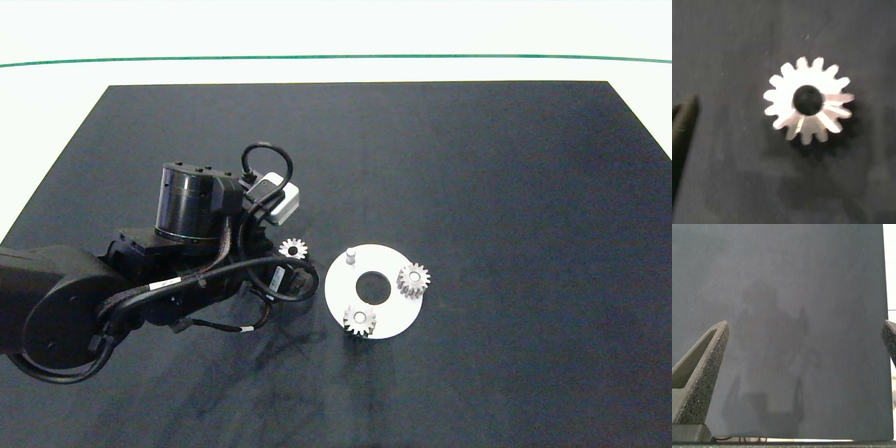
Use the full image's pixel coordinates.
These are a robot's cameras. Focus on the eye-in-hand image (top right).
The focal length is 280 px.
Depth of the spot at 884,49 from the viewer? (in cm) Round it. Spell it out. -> Sixteen centimetres
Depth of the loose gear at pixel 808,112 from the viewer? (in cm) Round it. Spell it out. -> Sixteen centimetres
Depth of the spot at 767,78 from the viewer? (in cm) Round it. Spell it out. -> Sixteen centimetres
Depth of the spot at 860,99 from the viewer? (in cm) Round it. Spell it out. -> Sixteen centimetres
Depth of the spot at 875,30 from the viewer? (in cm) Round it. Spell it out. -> Sixteen centimetres
